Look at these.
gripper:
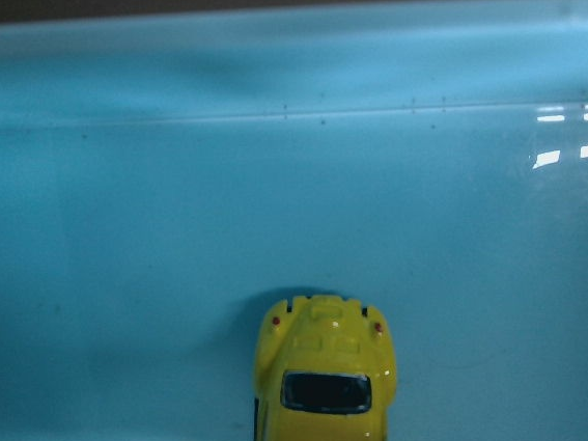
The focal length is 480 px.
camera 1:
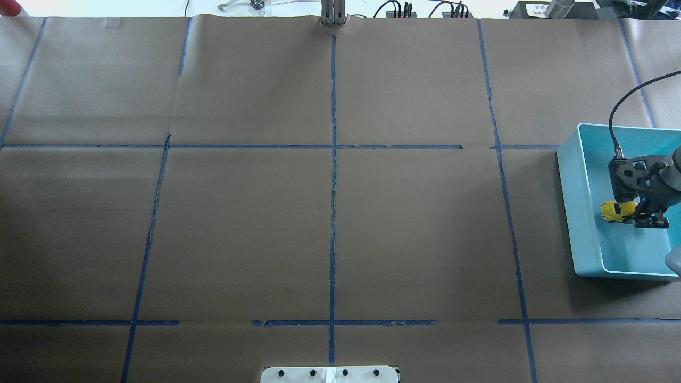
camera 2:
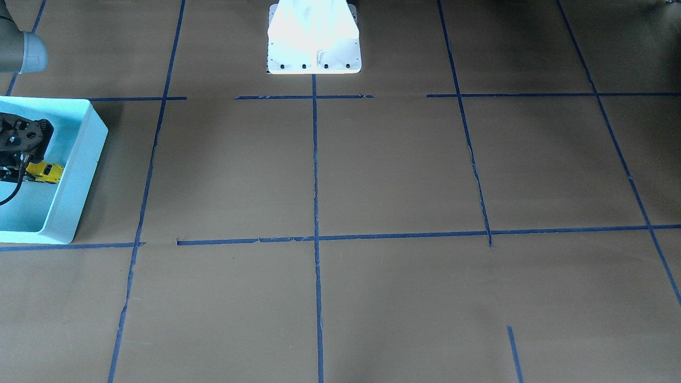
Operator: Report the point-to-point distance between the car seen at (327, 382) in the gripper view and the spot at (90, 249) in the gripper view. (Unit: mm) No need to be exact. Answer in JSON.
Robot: {"answer_mm": 97}
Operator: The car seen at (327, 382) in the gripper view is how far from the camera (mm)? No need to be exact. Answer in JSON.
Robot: {"answer_mm": 135}
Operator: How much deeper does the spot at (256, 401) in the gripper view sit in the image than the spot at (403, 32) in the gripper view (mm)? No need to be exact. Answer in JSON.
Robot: {"answer_mm": 22}
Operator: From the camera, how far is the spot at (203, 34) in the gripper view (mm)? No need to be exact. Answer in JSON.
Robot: {"answer_mm": 135}
